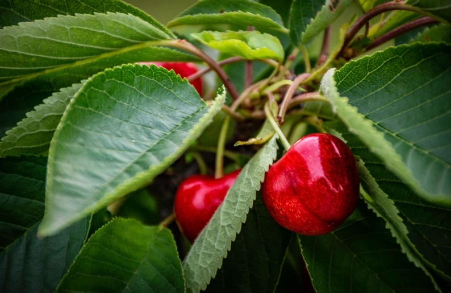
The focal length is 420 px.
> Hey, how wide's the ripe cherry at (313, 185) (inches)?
My estimate is 1.0 inches.
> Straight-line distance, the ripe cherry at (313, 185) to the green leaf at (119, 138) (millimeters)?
Best guess: 46 millimeters.
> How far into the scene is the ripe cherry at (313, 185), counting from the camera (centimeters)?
Its depth is about 10.2 centimeters.
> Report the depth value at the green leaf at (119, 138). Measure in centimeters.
Maybe 9.5 centimeters.
